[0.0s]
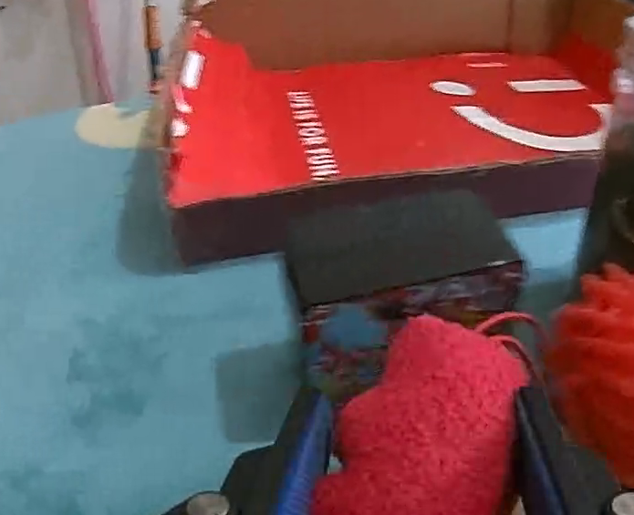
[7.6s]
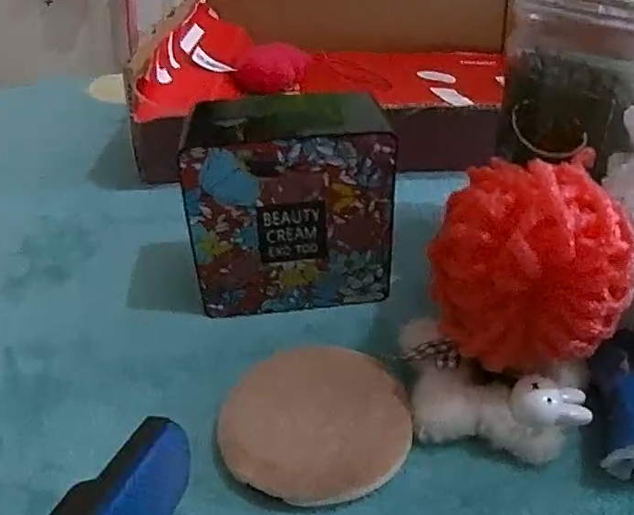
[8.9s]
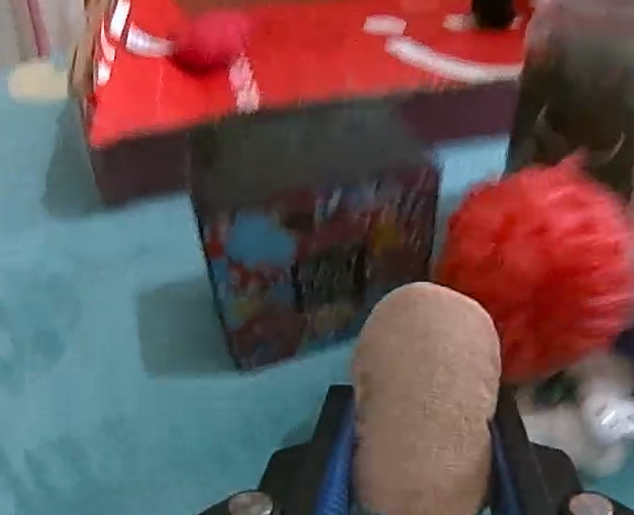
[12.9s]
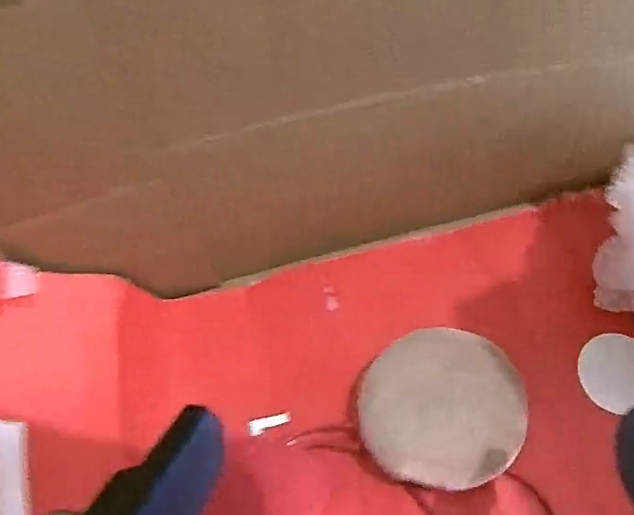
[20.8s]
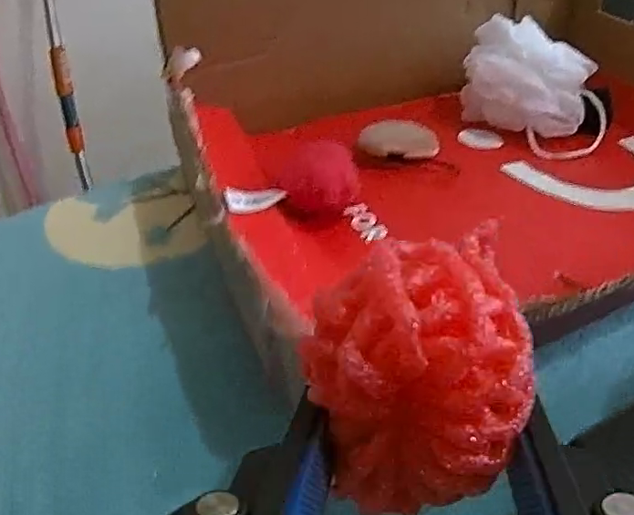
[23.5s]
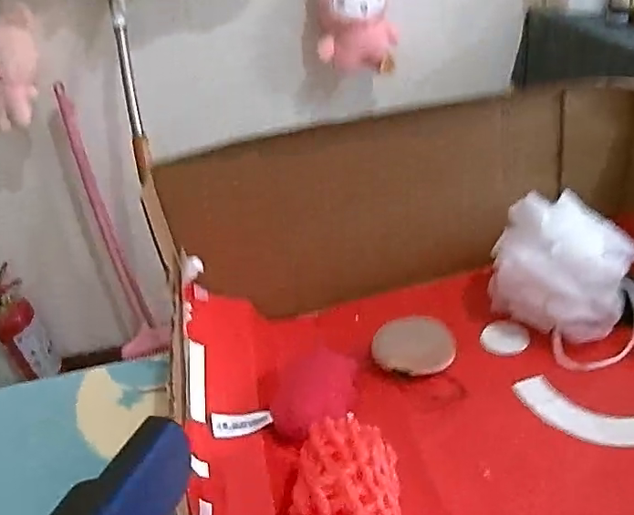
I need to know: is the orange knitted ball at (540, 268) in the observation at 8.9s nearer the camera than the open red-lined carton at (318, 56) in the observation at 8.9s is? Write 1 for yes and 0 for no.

1

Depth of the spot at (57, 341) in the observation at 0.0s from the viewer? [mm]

~234 millimetres

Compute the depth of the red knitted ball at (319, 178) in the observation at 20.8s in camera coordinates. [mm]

~299 millimetres

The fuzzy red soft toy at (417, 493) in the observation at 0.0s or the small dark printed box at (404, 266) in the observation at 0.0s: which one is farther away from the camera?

The small dark printed box

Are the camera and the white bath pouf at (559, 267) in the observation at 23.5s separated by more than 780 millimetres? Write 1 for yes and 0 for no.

0

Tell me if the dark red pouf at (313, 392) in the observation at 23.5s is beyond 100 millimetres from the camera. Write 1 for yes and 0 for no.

1

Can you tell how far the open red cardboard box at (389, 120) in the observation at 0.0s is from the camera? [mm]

~372 millimetres

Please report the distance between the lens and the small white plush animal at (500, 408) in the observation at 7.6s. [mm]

~141 millimetres

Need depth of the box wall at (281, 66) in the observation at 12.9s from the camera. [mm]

~162 millimetres

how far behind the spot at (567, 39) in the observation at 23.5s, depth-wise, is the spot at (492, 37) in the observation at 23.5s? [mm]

~188 millimetres

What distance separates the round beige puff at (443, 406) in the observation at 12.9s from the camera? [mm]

~168 millimetres

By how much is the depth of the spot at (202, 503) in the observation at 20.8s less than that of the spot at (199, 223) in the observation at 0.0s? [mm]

163 millimetres

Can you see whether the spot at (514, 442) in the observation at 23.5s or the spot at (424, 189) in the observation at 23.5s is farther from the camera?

The spot at (424, 189) in the observation at 23.5s

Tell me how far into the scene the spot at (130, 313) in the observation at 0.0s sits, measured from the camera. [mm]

~245 millimetres

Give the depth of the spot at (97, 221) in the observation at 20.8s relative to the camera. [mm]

~343 millimetres

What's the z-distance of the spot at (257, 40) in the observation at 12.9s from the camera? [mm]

~153 millimetres

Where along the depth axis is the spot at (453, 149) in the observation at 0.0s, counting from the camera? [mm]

~334 millimetres

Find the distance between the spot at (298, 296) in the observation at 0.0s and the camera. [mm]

~150 millimetres

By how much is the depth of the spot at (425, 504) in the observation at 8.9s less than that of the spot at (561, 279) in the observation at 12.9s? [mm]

110 millimetres

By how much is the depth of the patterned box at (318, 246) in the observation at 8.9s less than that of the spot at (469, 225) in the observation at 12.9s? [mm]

66 millimetres

